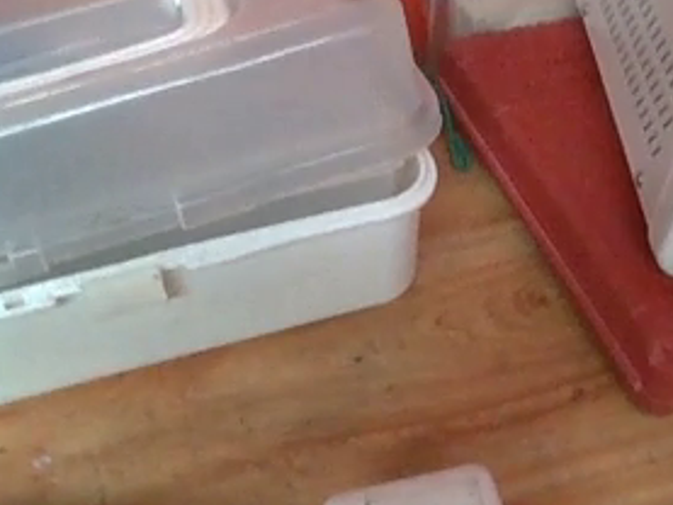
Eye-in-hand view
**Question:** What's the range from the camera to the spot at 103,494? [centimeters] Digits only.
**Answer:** 38.2

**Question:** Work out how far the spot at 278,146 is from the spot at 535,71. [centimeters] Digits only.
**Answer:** 18.4

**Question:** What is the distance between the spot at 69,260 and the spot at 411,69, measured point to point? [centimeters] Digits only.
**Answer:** 14.8

